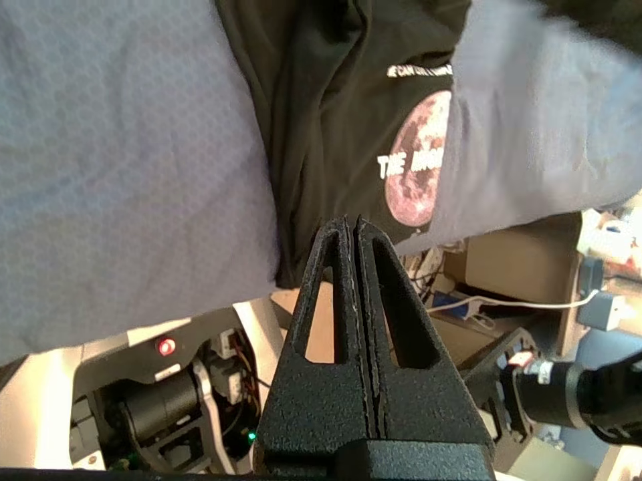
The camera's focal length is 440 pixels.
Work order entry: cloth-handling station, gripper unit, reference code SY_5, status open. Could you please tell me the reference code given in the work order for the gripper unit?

The reference code for the gripper unit is SY_5.

Need to know how much deeper the surface at (17, 440) is than the surface at (393, 222). Tell me briefly.

Just about 0.099 m.

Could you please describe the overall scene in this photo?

A dark gripper points toward a table covered with a grey-blue patterned cloth, where a black garment with a moon print is lying. Beyond the table's edge, black robotic equipment, cables and some cardboard-coloured surfaces can be seen. Part of another dark object is blurred in the upper right corner.

Pick the farther one: the surface at (206, 55) or the surface at (433, 263). Tell me briefly.

the surface at (433, 263)

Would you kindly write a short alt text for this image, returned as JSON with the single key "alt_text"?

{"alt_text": "A black robot gripper above a dark shirt with a moon print on a grey-blue cloth, with robotic equipment below the table edge"}

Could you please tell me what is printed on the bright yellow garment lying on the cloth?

The garment is black, with a moon print.

What's the camera depth reading for the garment near (313, 120)? Tell me briefly.

It's about 0.302 m away.

